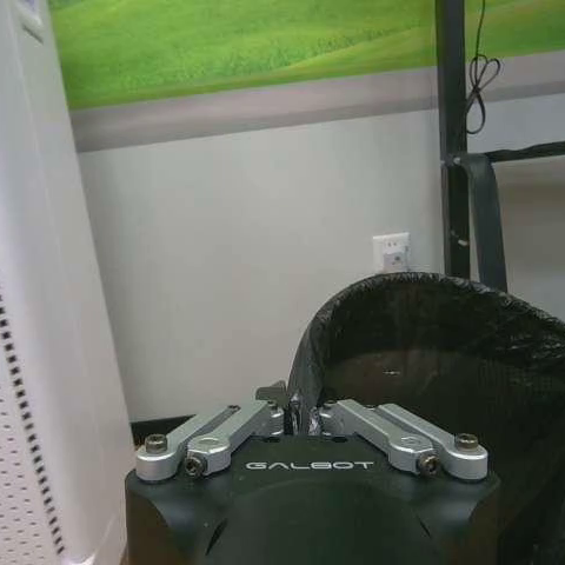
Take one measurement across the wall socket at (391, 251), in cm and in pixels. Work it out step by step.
Actual size: about 7.8 cm
Opposite edges: (373, 253), (408, 251)
Apparent size = sqrt((408 - 373)^2 + (253 - 251)^2) = 35 px
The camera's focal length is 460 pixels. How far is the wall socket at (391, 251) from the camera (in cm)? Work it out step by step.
Distance = focal length * actual size / apparent size = 460 * 7.8 / 35 = 102.5 cm
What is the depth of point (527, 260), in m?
1.07
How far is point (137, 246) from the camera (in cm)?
102.8
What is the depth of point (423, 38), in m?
0.95
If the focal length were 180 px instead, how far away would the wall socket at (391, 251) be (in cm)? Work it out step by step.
Distance = focal length * actual size / apparent size = 180 * 7.8 / 35 = 40.1 cm
